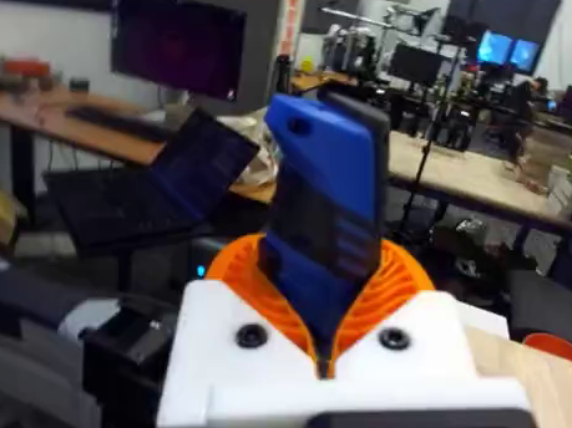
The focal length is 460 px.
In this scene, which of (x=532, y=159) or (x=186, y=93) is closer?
(x=186, y=93)

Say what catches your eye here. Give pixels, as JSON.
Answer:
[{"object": "screwdriver", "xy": [325, 204]}]

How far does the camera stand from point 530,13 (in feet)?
19.080

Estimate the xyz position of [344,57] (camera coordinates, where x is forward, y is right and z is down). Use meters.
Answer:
(4.297, 0.558, -1.490)

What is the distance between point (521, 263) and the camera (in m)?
2.320

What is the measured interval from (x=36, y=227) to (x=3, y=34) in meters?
0.902

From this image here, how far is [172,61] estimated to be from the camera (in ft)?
5.959

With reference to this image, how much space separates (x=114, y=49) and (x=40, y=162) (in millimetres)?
764

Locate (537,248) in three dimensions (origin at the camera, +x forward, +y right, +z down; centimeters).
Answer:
(309.7, 175.8, 24.0)

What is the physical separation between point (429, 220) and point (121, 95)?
6.785 ft

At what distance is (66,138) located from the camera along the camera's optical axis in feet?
5.025

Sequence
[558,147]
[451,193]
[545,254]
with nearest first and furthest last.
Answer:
1. [451,193]
2. [558,147]
3. [545,254]

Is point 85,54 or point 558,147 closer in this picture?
point 558,147

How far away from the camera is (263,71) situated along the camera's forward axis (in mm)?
2912

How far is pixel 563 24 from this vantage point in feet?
18.968

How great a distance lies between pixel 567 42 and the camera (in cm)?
584.9

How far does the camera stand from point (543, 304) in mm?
1637

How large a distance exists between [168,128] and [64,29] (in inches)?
37.81
